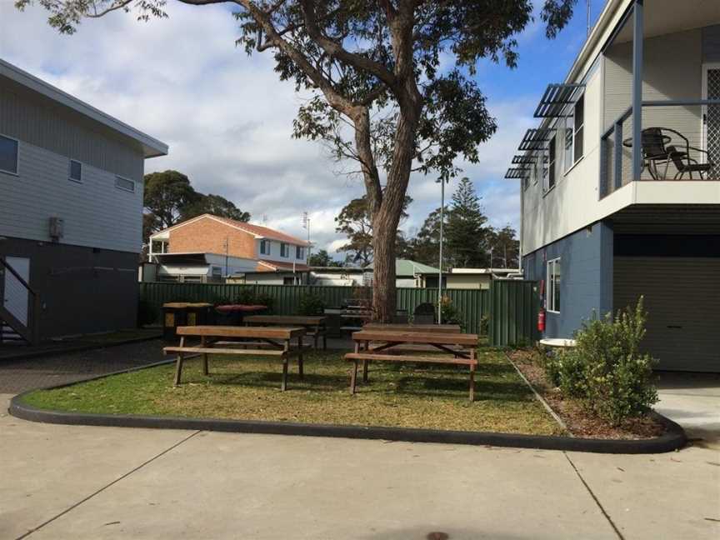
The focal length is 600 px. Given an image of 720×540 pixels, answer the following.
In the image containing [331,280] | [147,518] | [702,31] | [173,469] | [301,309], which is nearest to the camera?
[147,518]

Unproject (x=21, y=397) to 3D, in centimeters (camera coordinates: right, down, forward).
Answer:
(-428, 161, 761)

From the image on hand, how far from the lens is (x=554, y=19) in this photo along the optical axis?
529 inches

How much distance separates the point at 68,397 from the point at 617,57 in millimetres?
10013

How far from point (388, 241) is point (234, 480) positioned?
785 cm

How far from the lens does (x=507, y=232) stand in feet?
237

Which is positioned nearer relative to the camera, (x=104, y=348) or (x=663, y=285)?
(x=663, y=285)

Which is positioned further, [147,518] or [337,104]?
[337,104]

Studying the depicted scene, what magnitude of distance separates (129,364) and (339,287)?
9.62 metres

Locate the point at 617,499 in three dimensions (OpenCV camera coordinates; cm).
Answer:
(193, 173, 453)

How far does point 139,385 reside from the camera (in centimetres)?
859

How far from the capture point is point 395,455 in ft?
18.4

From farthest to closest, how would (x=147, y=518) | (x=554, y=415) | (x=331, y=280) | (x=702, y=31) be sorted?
1. (x=331, y=280)
2. (x=702, y=31)
3. (x=554, y=415)
4. (x=147, y=518)

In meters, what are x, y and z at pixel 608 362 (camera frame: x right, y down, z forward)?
(2.68, 1.00, 6.48)

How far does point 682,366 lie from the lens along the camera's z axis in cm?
1125

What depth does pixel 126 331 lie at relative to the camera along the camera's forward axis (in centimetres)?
1892

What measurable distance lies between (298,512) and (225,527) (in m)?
0.52

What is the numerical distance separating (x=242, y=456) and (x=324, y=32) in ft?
37.3

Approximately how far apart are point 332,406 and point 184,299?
1497cm

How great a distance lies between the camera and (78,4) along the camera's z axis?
44.9ft

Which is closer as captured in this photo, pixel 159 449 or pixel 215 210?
pixel 159 449

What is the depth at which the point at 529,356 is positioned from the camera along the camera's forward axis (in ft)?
41.0

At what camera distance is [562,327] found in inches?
481
